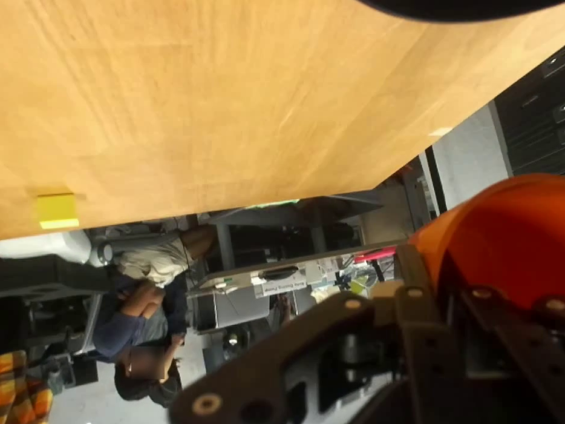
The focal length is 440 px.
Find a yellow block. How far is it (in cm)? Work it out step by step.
Pixel: (58, 211)
Opposite edges: (56, 194), (59, 228)
Span in pixels = sqrt((59 - 56)^2 + (228 - 194)^2) = 34 px
Real span: about 3.7 cm
Distance = focal length * real span / span in pixels = 440 * 3.7 / 34 = 47.9 cm
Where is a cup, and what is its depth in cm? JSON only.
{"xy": [549, 242], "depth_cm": 19.0}
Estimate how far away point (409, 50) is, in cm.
33.1
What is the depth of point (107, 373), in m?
4.431
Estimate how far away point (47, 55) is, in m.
0.253
